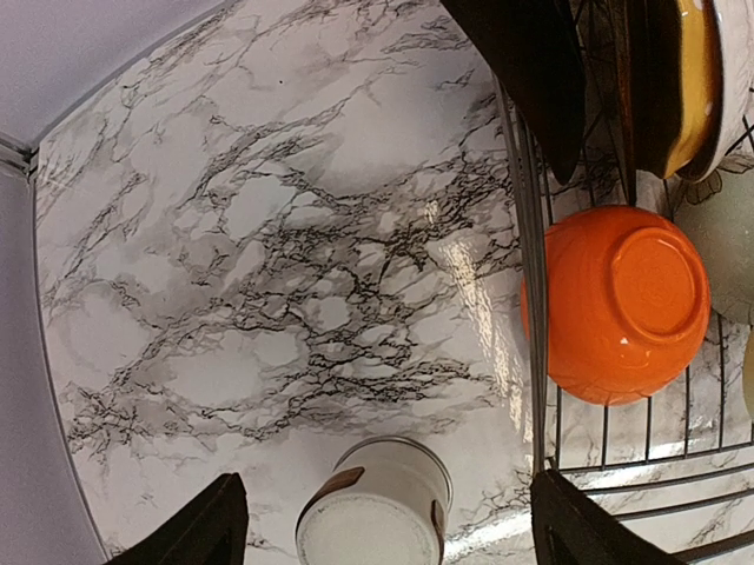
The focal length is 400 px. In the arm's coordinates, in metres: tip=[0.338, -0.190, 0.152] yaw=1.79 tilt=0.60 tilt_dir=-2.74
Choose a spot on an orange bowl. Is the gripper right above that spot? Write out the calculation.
Orange bowl: at (627, 277)
Spot straight below the gripper: (419, 418)
Error right in the picture ≈ 0.102 m
Error up in the picture ≈ 0.068 m
Picture right, in the arm's axes = (cos(yaw), sin(yaw)) = (cos(1.79), sin(1.79)) = (-0.217, 0.976)
Picture up, in the arm's axes = (-sin(yaw), cos(yaw)) = (-0.976, -0.217)
Move = error right × picture right + error up × picture up = 0.102 × (-0.217, 0.976) + 0.068 × (-0.976, -0.217) = (-0.089, 0.085) m
Target = tip + move = (0.338, -0.190) + (-0.089, 0.085) = (0.249, -0.105) m
Length of the move = √((-0.089)² + 0.085²) = 0.123 m
Lined up (within 0.02 m)? 0.123 ≥ 0.02, so no
